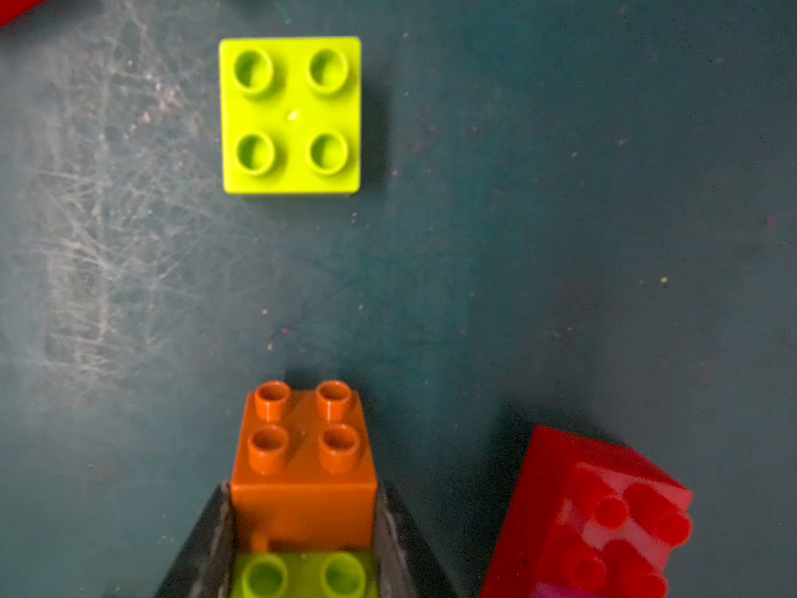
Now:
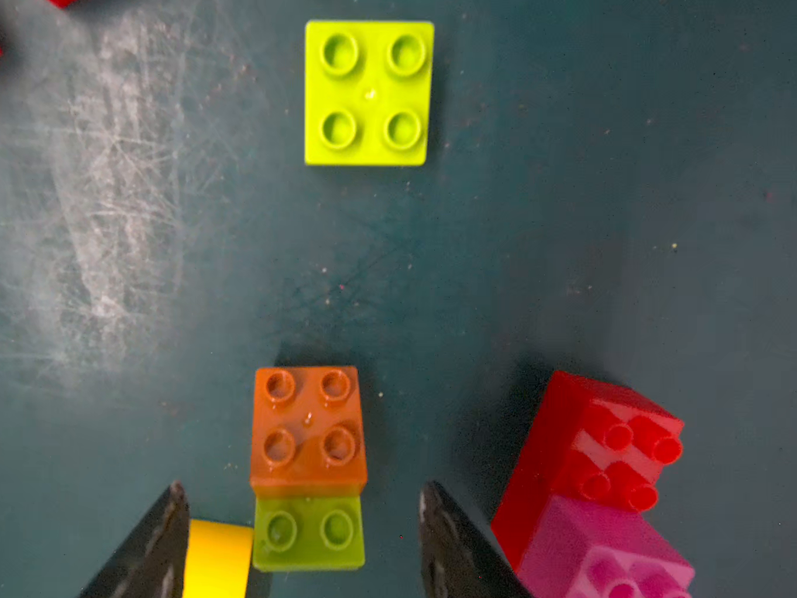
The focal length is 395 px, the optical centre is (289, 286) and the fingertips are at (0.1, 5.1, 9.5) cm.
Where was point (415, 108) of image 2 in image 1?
[342, 129]
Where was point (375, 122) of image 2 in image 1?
[299, 144]
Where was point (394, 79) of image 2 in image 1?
[317, 98]
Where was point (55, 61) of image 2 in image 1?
out of view
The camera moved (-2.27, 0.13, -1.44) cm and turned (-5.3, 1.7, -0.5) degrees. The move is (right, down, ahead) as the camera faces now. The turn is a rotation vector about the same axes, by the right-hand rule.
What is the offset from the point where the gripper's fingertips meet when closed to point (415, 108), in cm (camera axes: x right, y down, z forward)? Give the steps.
Match in image 1: (342, 129)
Lens distortion: small
With the camera's turn undone = (342, 129) rotated by (5.3, -1.7, 0.5) degrees = (334, 86)
Shift in x = 334 - 415 = -81 px
Pixels from centre = 334 - 289 = 45 px
Depth = (focal length * move right - pixels from centre * move ahead) / shift = (395 * (-2.27) - 45 * (-1.44)) / (-81) = (-896.65 - (-64.8)) / (-81) = -831.85 / (-81) = 10.3 cm
Right of the camera ≈ 3.3 cm
Down from the camera ≈ -4.3 cm
Offset = (right, down, depth) - fingertips = (3.3, -4.3, 10.3) - (0.1, 5.1, 9.5) = (3.2, -9.4, 0.8) cm
If I closed now, would that point be between the fingertips? no
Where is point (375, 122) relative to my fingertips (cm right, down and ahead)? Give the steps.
Match in image 1: (299, 144)
Lens distortion: small
With the camera's turn undone = (299, 144) rotated by (5.3, -1.7, 0.5) degrees = (289, 101)
Shift in x = 289 - 375 = -86 px
Pixels from centre = 289 - 289 = 0 px
Depth = (focal length * move right - pixels from centre * move ahead) / shift = (395 * (-2.27) - 0 * (-1.44)) / (-86) = (-896.65 - 0) / (-86) = -896.65 / (-86) = 10.4 cm
Right of the camera ≈ 2.3 cm
Down from the camera ≈ -4.0 cm
Offset = (right, down, depth) - fingertips = (2.3, -4.0, 10.4) - (0.1, 5.1, 9.5) = (2.2, -9.1, 0.9) cm
If I closed now, would that point be between the fingertips? no
